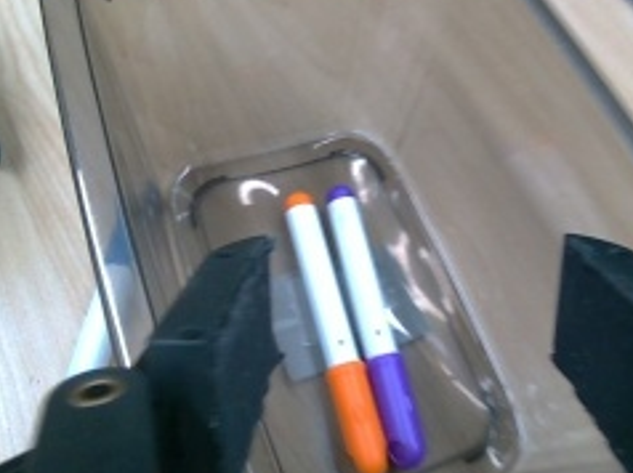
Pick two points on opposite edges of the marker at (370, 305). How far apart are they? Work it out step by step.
Actual span ~ 13.3 cm
Opposite edges: (339, 186), (412, 466)
Span in the image = sqrt((412 - 339)**2 + (466 - 186)**2) = 289 px
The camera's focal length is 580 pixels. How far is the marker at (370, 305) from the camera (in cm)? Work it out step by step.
Distance = focal length * actual span / span in the image = 580 * 13.3 / 289 = 26.7 cm
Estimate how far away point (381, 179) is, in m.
0.315
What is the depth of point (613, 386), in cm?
8.2
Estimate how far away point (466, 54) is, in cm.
25.0
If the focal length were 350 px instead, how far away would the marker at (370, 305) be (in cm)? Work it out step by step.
Distance = focal length * actual span / span in the image = 350 * 13.3 / 289 = 16.1 cm
